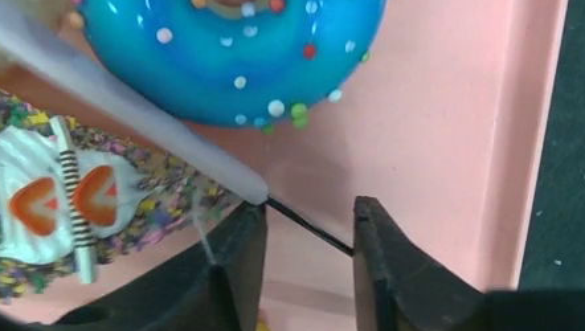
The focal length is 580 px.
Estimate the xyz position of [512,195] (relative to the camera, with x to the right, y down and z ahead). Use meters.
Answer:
(0.065, 0.009, 0.166)

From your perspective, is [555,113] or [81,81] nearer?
[81,81]

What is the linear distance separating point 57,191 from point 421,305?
0.082 meters

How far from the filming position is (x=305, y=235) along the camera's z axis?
0.170 meters

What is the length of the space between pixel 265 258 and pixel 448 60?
0.078 meters

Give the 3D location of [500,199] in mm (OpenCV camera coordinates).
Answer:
(63, 10, 170)

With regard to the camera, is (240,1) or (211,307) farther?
(240,1)

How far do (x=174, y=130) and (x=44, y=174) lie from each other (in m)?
0.028

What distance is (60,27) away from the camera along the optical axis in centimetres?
13.1

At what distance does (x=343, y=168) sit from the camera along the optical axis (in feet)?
0.533

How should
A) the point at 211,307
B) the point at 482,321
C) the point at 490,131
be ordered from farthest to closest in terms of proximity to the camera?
the point at 490,131 > the point at 211,307 > the point at 482,321

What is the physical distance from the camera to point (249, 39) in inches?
4.64

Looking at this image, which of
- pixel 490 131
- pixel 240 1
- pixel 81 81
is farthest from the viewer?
pixel 490 131

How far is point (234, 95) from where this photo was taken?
0.389 ft

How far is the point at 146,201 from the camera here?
0.132 metres

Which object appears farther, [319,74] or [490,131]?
[490,131]

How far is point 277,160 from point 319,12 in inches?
2.12

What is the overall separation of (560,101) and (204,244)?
0.379 feet

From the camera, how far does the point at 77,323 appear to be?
0.240ft

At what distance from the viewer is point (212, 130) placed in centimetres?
15.3

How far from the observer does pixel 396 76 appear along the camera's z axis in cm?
15.3

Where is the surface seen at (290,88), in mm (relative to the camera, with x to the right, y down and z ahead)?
(0, -16, 120)
